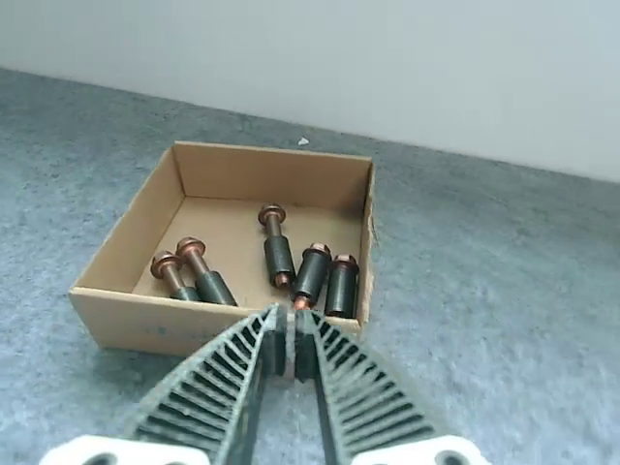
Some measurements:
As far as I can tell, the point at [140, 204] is 0.30 m from the camera.
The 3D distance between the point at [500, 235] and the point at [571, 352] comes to 0.10 m.
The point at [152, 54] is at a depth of 0.46 m.
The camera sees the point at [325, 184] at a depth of 0.34 m.
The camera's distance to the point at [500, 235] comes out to 0.34 m.
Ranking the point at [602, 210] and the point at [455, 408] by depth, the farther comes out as the point at [602, 210].
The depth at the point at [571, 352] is 0.27 m.
